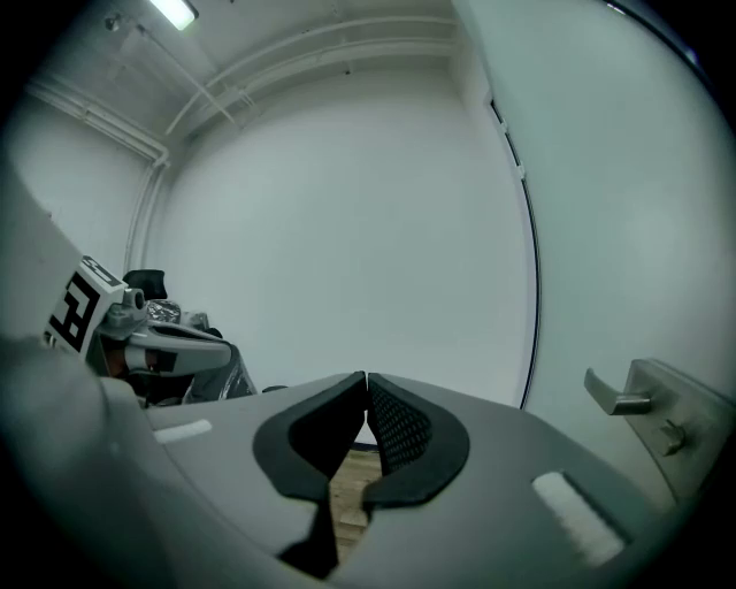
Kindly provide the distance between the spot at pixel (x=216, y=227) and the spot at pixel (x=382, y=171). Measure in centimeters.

129.7 centimetres

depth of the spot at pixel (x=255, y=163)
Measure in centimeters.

102.6 centimetres

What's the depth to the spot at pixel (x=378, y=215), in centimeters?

86.2 centimetres

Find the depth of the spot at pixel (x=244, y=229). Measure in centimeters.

100.0 centimetres

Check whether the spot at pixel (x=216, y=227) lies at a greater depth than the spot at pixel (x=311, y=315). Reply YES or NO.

YES

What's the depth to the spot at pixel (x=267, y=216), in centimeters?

97.5 centimetres

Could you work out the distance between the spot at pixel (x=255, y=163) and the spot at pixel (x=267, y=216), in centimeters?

56.6 centimetres

